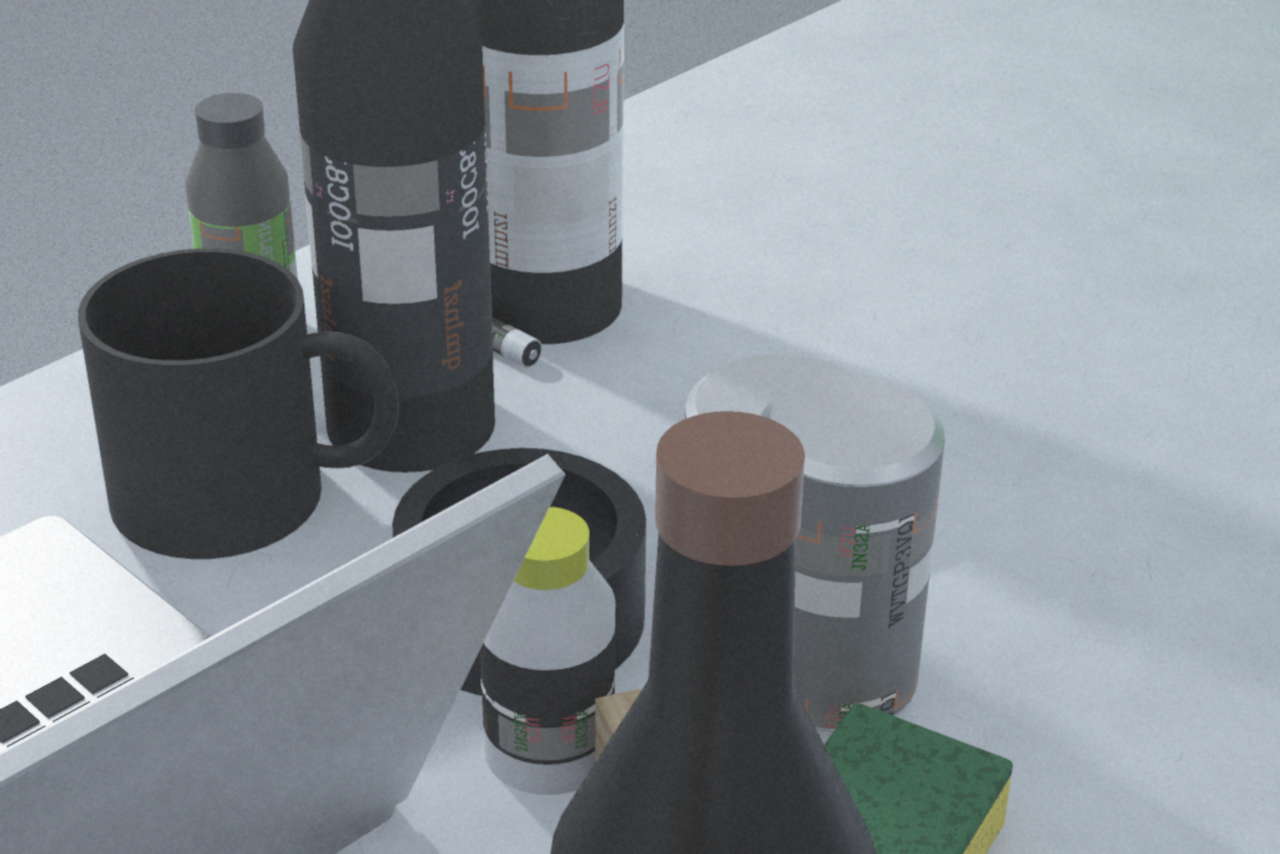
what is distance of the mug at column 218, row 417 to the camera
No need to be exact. approx. 846 mm
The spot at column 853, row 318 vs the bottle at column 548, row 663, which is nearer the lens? the bottle at column 548, row 663
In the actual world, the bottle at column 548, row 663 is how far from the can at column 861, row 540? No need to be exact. approx. 117 mm
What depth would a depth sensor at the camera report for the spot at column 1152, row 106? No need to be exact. approx. 1238 mm
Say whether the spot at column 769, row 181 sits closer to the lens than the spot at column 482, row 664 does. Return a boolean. false
